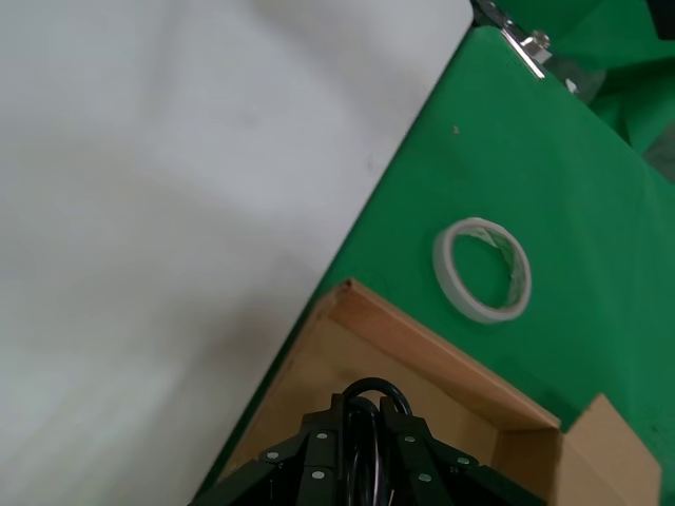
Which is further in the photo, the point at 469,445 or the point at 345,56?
the point at 345,56

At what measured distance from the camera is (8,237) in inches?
8.51

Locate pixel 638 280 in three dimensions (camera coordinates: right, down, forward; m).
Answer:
(0.329, 0.028, 0.450)

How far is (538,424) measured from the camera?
275 mm

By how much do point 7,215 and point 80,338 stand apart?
78mm

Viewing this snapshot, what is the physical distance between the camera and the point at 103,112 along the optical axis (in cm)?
26.1

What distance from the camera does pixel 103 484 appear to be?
7.85 inches

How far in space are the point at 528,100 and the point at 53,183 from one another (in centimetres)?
47.4

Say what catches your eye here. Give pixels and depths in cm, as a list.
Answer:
- box floor (316, 368): 26.5 cm

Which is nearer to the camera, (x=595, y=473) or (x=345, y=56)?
(x=595, y=473)

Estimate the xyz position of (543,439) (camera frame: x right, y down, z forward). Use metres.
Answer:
(0.138, 0.124, 0.276)

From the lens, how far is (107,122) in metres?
0.259

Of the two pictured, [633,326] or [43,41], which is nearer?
[43,41]

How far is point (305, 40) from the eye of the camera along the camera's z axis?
1.173 ft

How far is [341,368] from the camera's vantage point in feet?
0.895

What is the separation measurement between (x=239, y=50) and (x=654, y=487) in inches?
19.10

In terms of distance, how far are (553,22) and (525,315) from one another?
934 millimetres

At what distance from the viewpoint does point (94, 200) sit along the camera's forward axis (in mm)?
241
